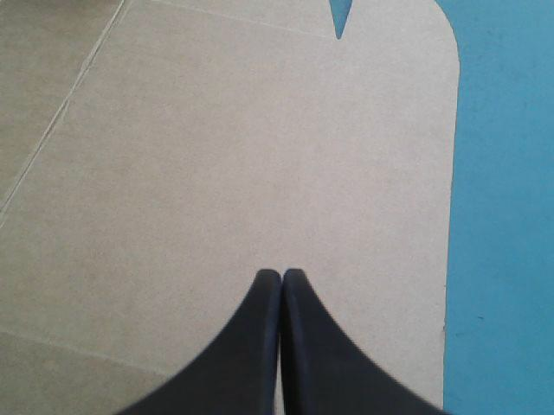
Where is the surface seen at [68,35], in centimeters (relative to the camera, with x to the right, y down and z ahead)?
(-16.4, -12.1, 34.2)

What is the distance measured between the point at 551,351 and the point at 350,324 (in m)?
0.123

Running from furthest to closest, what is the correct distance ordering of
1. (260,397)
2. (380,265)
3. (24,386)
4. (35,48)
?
1. (35,48)
2. (380,265)
3. (24,386)
4. (260,397)

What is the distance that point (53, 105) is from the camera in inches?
12.23

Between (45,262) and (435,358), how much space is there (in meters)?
0.238

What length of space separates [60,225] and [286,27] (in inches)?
9.25

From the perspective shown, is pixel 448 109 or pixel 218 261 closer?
pixel 218 261

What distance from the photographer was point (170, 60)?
33.8 cm

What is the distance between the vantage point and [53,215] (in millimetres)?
273

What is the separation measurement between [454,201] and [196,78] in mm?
212

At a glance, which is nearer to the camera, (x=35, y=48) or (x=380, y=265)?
(x=380, y=265)

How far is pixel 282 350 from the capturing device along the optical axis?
106mm

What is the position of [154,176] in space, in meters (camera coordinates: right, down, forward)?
(-0.082, -0.007, 0.290)

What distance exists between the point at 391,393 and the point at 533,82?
1.208 feet

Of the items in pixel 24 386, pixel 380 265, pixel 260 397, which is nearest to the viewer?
pixel 260 397

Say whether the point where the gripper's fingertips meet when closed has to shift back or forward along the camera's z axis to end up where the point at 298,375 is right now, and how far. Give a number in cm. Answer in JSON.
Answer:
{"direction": "back", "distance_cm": 5.0}

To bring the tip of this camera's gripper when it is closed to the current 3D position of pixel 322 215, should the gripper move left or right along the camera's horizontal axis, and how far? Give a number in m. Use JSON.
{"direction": "right", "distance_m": 0.030}

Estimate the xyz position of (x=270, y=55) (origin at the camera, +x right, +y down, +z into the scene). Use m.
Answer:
(-0.004, -0.107, 0.349)

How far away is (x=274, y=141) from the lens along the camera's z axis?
311 mm

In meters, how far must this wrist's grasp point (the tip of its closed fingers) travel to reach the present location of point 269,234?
0.155

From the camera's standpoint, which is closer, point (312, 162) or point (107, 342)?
point (107, 342)

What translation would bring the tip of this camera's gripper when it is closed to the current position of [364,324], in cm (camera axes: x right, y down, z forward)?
(5.2, 5.0, 13.4)

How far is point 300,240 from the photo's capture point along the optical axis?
27.7 cm

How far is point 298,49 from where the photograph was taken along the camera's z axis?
0.354 meters

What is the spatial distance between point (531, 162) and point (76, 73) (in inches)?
13.63

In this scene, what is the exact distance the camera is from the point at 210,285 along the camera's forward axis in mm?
259

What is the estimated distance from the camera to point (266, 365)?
7.4cm
